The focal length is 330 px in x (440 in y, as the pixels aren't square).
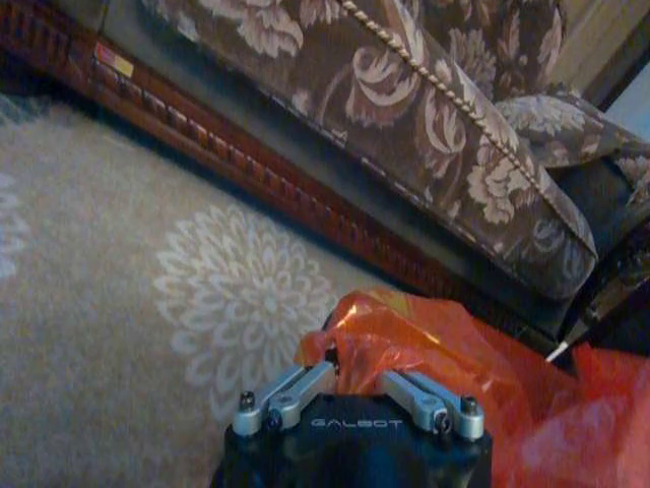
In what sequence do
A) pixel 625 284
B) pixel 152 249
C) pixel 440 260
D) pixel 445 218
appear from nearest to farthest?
pixel 152 249 → pixel 445 218 → pixel 440 260 → pixel 625 284

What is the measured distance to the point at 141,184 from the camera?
0.64m

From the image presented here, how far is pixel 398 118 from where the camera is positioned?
62.4 cm

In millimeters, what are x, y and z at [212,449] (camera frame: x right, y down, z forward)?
(-164, 211, 461)

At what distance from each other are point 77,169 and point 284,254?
0.42 meters

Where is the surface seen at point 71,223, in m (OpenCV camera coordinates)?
(-0.407, -0.031, 0.516)

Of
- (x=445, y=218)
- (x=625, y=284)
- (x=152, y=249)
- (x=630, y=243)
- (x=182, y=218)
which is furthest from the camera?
(x=625, y=284)

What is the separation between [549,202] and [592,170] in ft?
1.49

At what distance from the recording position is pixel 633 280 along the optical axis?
119.2cm

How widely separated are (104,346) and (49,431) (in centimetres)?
9.7

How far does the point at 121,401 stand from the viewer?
1.389ft

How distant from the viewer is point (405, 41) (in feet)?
1.93

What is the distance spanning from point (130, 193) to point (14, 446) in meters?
0.36

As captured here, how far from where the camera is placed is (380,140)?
631 millimetres

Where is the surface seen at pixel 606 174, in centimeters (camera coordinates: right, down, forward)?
(92.6, -18.9, 109.3)

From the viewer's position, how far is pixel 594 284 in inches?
46.51

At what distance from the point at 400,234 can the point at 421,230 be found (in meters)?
0.06

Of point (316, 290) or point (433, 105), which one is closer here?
point (433, 105)

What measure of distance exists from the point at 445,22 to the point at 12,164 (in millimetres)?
1242

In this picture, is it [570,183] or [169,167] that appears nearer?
[169,167]

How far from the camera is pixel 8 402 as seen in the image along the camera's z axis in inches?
14.12

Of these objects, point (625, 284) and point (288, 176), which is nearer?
point (288, 176)

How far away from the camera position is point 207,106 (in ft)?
2.06
